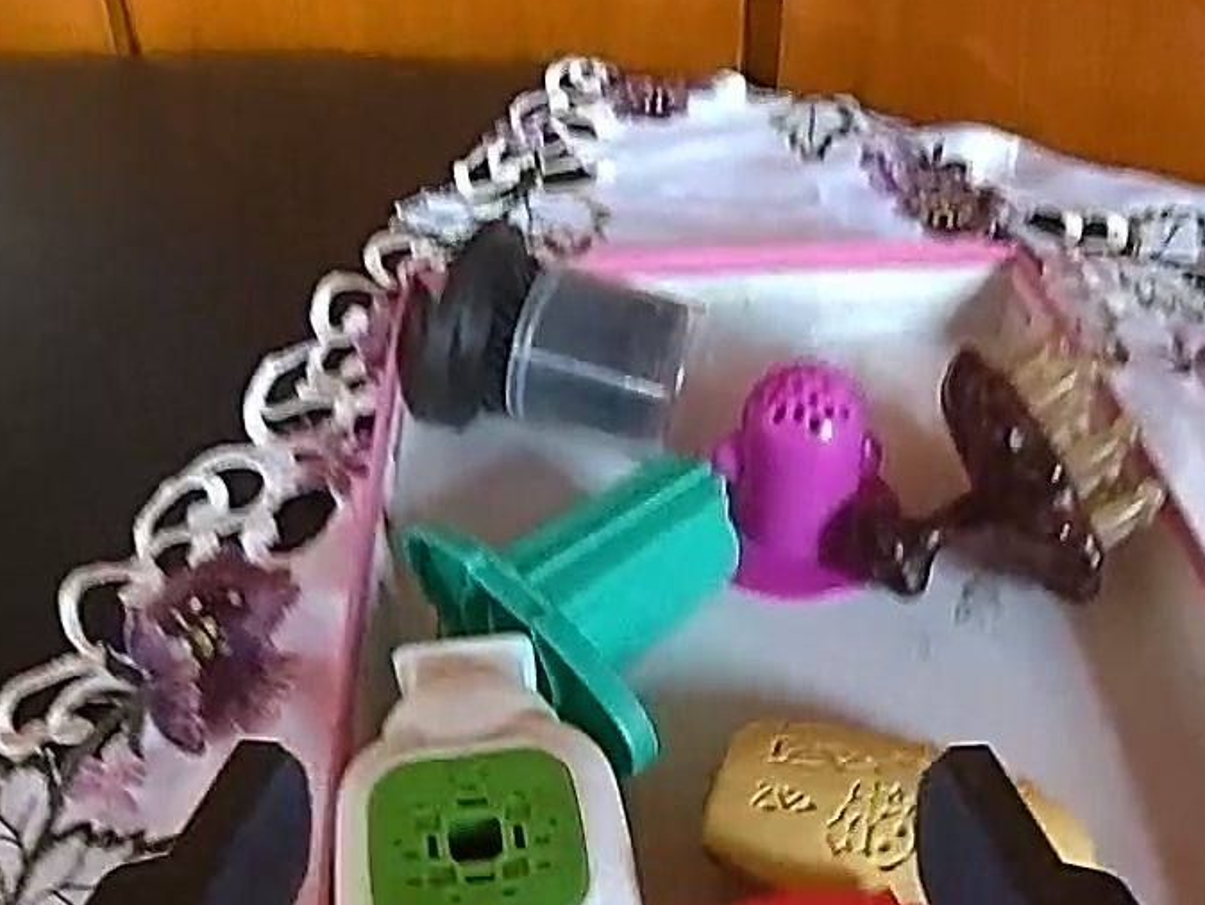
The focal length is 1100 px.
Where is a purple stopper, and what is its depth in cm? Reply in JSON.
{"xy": [800, 455], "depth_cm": 24.8}
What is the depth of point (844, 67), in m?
0.501
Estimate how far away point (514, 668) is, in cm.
20.4
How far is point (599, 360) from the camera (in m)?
0.272
